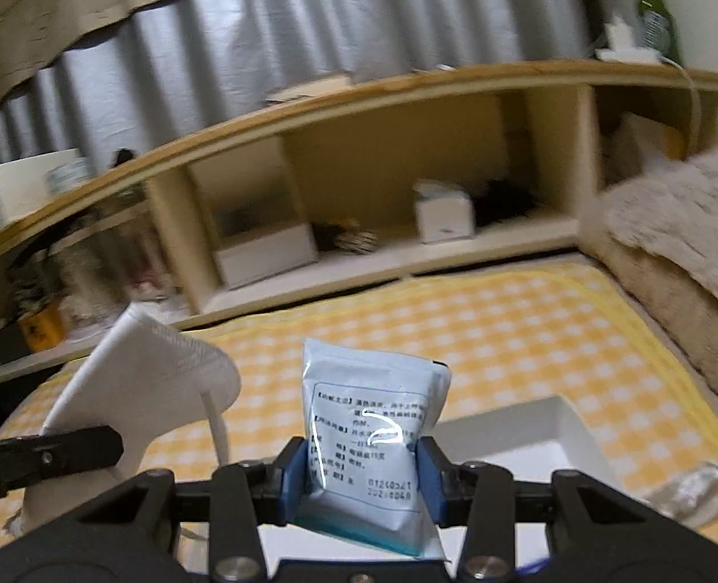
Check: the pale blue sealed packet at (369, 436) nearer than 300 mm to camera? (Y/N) Y
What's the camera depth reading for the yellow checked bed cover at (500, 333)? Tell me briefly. Looks like 498 mm.
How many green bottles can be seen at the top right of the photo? There is one green bottle.
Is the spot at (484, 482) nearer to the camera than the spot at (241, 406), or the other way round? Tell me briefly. The spot at (484, 482) is in front.
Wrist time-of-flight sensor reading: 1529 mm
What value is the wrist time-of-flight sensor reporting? 1529 mm
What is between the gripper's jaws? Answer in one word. Packet
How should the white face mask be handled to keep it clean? Pick it up by its straps or outer edge and avoid touching the inside.
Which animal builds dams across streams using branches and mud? Beavers build dams across streams using branches and mud.
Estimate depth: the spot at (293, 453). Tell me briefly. Depth: 110 mm.
